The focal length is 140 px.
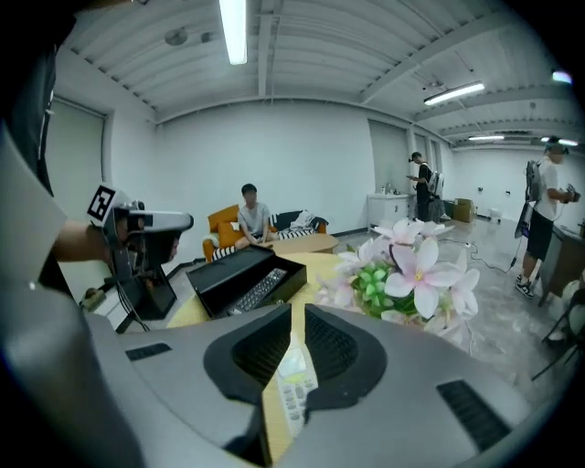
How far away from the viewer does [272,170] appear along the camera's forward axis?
7.204 ft

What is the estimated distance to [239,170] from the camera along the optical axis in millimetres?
2079

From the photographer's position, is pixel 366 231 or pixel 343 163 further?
pixel 366 231

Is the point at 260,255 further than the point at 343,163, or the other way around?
the point at 343,163

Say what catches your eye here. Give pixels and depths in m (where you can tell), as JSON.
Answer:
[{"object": "white remote", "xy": [293, 385]}, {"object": "container", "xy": [240, 273], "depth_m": 0.344}]

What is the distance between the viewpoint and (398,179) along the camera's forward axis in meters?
2.827

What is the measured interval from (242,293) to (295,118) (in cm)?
280.2

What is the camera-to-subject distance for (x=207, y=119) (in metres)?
1.707

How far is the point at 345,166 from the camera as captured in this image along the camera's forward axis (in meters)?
2.430

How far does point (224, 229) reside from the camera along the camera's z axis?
5.838 ft

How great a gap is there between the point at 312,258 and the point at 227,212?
1904mm

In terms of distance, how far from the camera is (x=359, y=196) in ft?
8.683

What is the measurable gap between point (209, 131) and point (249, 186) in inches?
56.17

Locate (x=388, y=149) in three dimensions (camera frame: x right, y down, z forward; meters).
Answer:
(2.216, -2.046, 2.589)

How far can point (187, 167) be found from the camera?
1863mm

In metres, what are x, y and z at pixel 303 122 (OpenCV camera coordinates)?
(0.154, -2.036, 2.060)

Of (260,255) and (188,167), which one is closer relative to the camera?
(260,255)

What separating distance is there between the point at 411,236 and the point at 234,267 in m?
0.403
